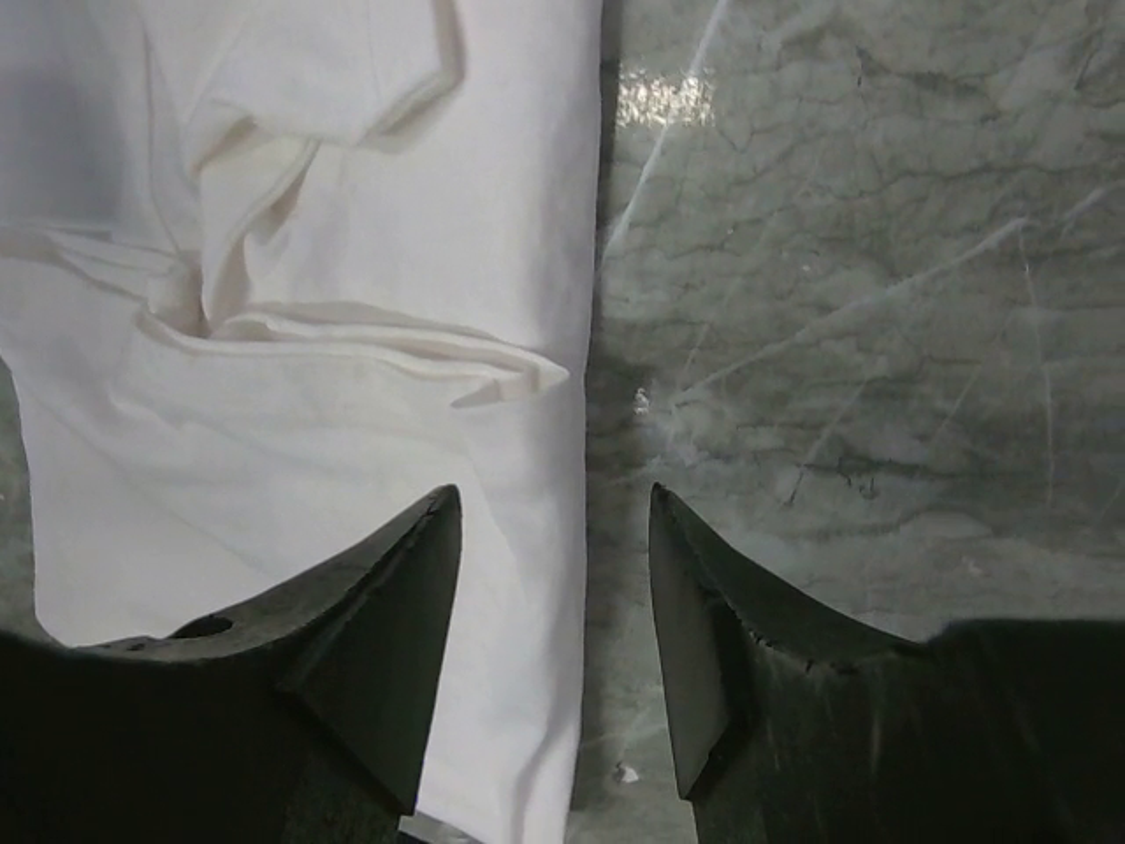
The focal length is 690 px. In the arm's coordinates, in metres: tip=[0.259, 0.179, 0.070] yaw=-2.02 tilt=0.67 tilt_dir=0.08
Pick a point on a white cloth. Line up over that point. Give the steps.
White cloth: pixel (299, 229)
Spot straight below the gripper: (637, 424)
Offset right in the picture ≈ -0.101 m
Offset up in the picture ≈ 0.056 m
Picture right, in the arm's axes = (cos(yaw), sin(yaw)) = (cos(-2.02), sin(-2.02)) = (-0.434, -0.901)
Picture up, in the arm's axes = (-sin(yaw), cos(yaw)) = (0.901, -0.434)
Move = offset right · picture right + offset up · picture up = -0.101 · (-0.434, -0.901) + 0.056 · (0.901, -0.434) = (0.094, 0.067) m
Target = tip + move = (0.259, 0.179) + (0.094, 0.067) = (0.353, 0.246) m
Length of the move = √(0.094² + 0.067²) = 0.115 m
Lined up before moving (within 0.02 m)? 0.115 ≥ 0.02, so no
